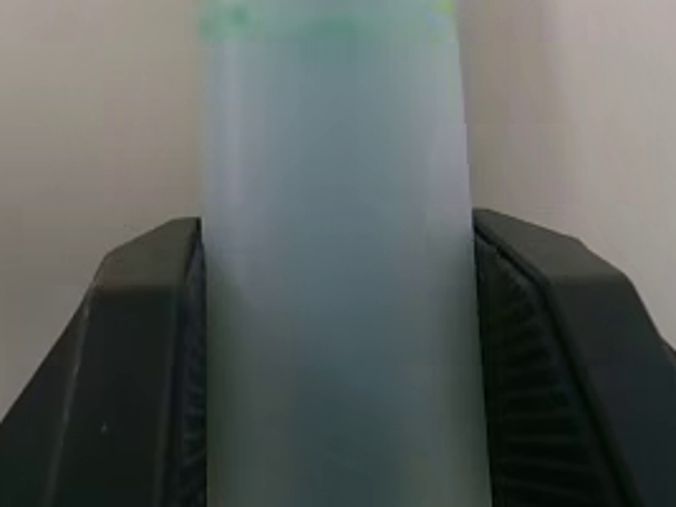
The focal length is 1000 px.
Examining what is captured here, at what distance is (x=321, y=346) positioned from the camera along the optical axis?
82mm

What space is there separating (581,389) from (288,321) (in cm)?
2.5

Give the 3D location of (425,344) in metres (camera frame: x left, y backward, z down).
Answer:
(-0.007, -0.084, 0.007)

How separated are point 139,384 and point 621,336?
0.033 m

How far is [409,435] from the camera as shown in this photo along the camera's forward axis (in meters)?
0.083

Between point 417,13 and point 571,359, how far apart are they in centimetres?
3.5

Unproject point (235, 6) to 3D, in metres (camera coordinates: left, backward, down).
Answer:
(0.009, -0.086, -0.022)

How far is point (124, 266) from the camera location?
0.077 m

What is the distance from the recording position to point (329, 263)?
0.273ft

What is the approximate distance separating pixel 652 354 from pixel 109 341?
0.037 metres

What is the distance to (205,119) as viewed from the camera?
0.087 metres

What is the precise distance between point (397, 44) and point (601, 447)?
0.129 feet

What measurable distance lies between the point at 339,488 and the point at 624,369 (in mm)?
25

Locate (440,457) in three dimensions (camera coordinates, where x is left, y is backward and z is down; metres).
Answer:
(-0.008, -0.083, 0.016)

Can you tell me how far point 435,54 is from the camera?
8.8cm

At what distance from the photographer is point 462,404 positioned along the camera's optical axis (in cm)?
8.5

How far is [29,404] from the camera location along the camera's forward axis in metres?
0.066

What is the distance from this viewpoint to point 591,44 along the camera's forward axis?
126 mm
